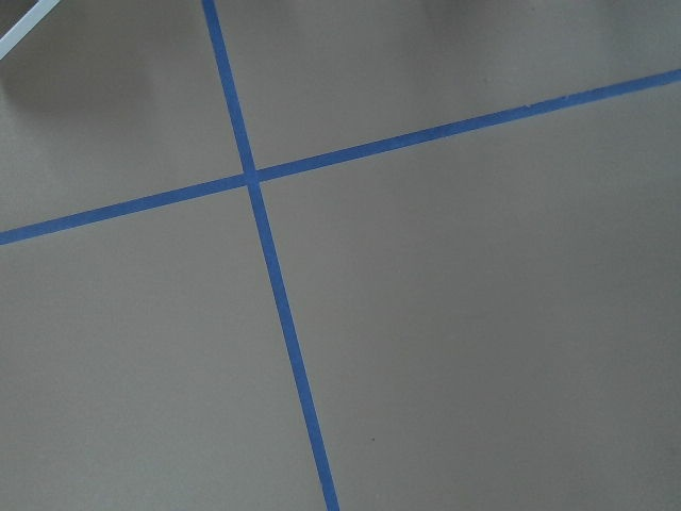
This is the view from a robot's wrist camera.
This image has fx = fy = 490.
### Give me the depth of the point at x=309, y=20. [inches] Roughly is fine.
Roughly 16 inches.

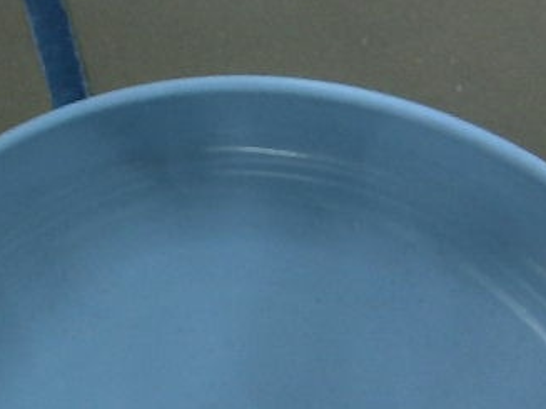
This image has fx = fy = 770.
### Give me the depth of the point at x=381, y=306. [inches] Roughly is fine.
Roughly 6 inches.

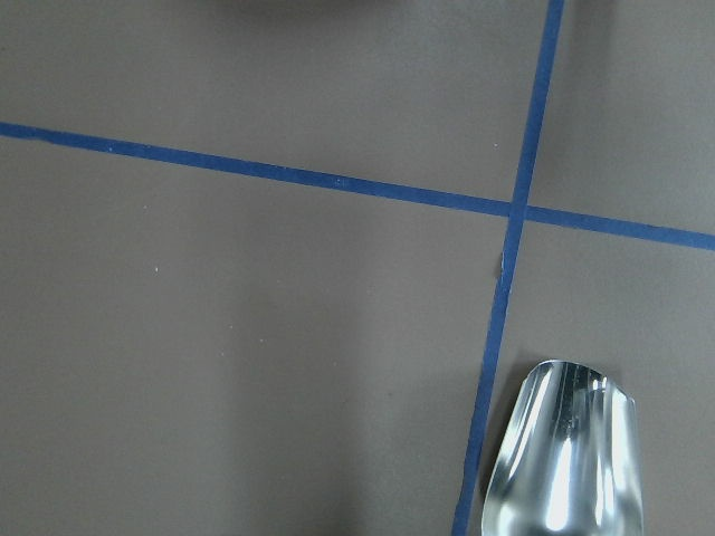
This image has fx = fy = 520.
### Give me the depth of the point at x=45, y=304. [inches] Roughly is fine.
Roughly 15 inches.

